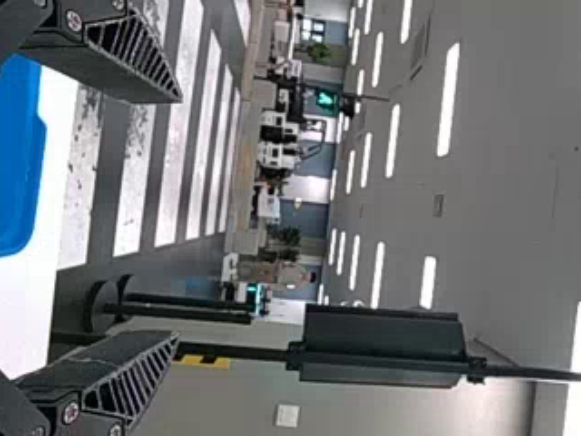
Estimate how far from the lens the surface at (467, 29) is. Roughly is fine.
about 380 centimeters
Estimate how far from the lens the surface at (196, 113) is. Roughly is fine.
about 367 centimeters
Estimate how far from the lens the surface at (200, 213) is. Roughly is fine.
about 428 centimeters
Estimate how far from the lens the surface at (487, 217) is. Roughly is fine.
about 305 centimeters
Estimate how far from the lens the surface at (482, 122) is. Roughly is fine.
about 331 centimeters
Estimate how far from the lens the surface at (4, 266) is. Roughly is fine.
about 44 centimeters
